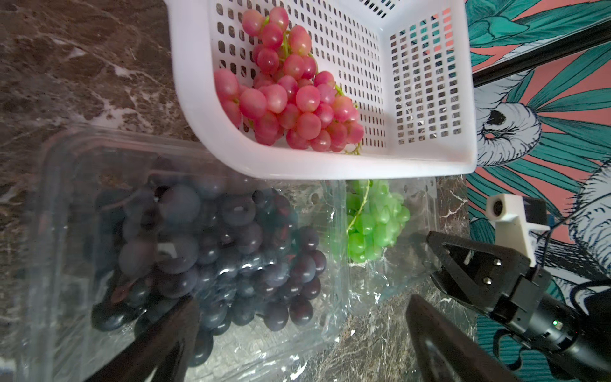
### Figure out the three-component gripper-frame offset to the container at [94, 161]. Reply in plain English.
13.4 cm to the left, 3.8 cm up and 6.8 cm forward in the gripper frame.

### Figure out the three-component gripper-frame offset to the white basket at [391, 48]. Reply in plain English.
14.4 cm to the right, 11.6 cm up and 32.8 cm forward in the gripper frame.

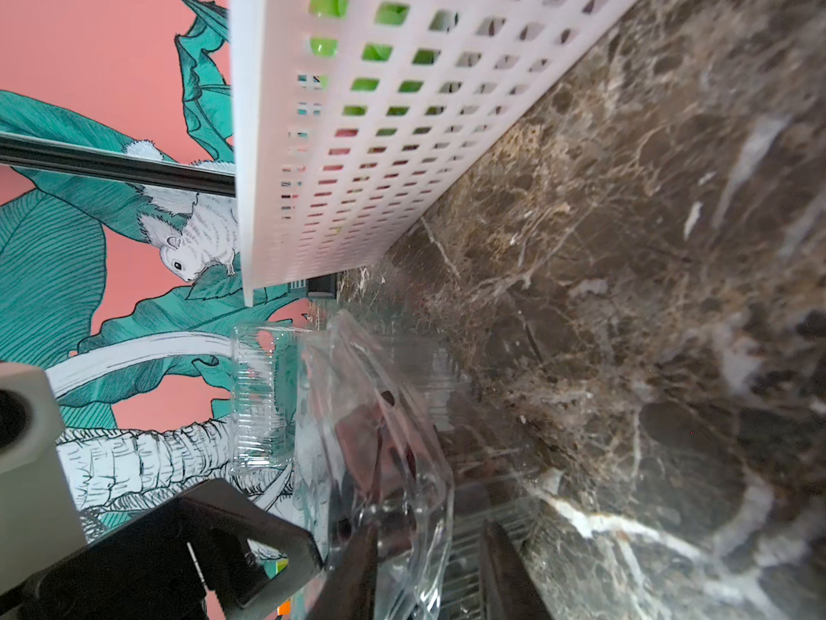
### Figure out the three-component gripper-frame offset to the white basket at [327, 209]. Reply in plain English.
4.6 cm to the left, 5.7 cm up and 11.4 cm forward in the gripper frame.

